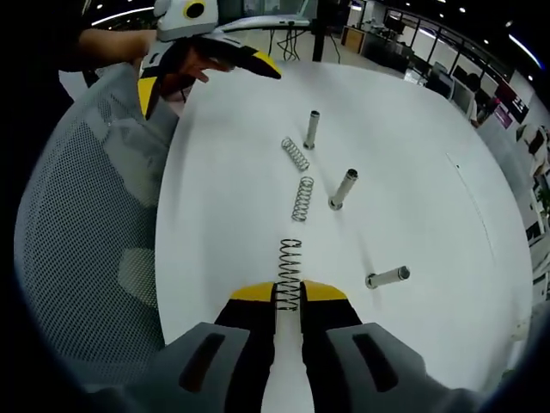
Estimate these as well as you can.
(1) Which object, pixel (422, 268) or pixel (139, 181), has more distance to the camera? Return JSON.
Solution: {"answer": "pixel (139, 181)"}
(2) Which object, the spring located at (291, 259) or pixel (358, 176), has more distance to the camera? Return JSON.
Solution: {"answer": "pixel (358, 176)"}
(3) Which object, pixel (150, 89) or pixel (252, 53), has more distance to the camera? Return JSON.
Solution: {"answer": "pixel (252, 53)"}
